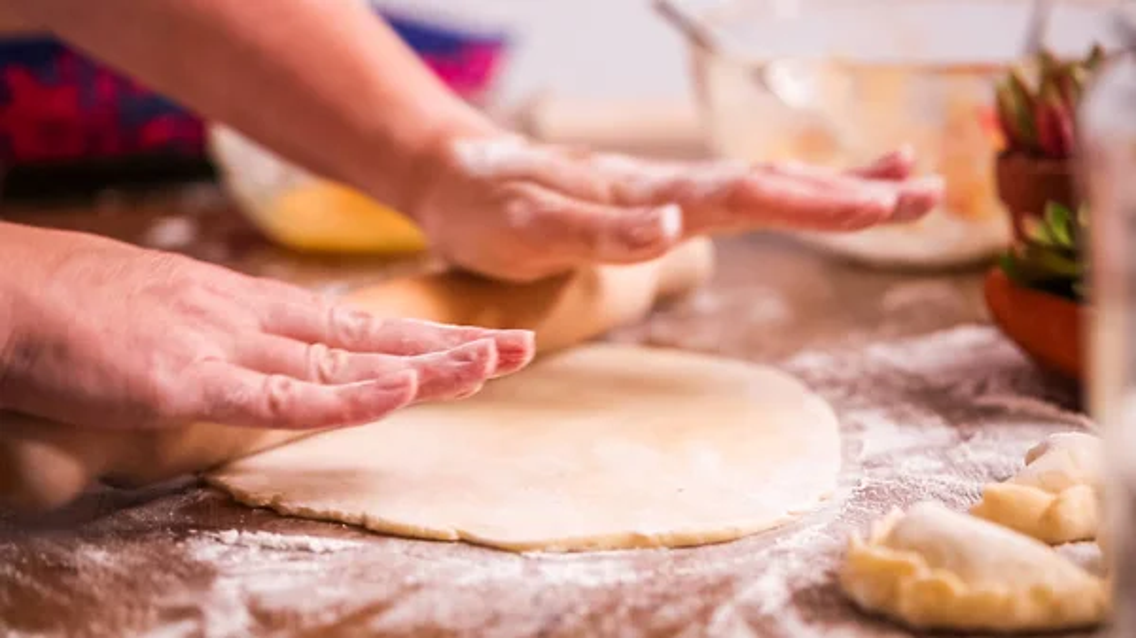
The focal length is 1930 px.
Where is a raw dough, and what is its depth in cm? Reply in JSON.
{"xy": [572, 459], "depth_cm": 63.5}
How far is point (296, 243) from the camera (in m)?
0.935
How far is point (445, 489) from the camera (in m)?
0.612
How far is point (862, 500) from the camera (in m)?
0.607
